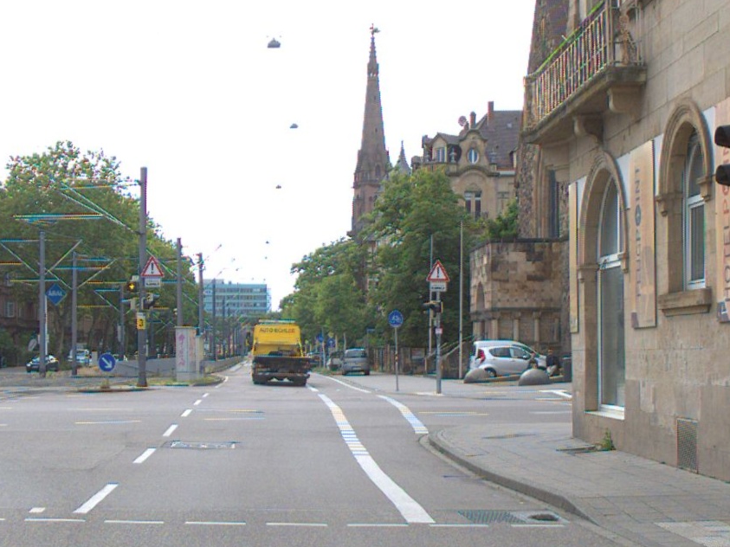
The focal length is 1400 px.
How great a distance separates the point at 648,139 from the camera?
17862mm

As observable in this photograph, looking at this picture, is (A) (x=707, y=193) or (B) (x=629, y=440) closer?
(A) (x=707, y=193)

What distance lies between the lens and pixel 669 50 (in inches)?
668

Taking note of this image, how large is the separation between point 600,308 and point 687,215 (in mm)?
4440

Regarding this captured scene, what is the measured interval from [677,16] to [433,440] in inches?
372

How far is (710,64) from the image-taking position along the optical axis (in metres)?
15.5

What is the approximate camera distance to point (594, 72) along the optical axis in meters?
18.9

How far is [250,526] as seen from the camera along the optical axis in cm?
1182

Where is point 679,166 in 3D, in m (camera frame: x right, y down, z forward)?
(3.74, -1.21, 16.98)

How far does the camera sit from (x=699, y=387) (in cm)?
1588

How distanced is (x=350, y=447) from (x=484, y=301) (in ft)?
183

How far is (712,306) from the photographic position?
1546 centimetres

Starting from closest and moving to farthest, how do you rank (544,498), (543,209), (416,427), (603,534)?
(603,534)
(544,498)
(416,427)
(543,209)

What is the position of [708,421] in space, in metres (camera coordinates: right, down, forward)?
(3.76, 1.56, 15.48)

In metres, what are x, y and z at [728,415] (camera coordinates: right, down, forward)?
(3.82, 1.43, 14.87)

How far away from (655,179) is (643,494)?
16.9 feet

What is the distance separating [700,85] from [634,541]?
635 cm

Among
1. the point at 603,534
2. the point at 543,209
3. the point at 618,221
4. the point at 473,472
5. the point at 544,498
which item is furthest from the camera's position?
the point at 543,209

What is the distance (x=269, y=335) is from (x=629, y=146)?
48.3m

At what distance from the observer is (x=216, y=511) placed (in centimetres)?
1282

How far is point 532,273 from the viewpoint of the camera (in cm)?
7288

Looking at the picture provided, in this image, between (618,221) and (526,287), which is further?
(526,287)

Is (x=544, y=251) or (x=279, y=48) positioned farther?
(x=544, y=251)
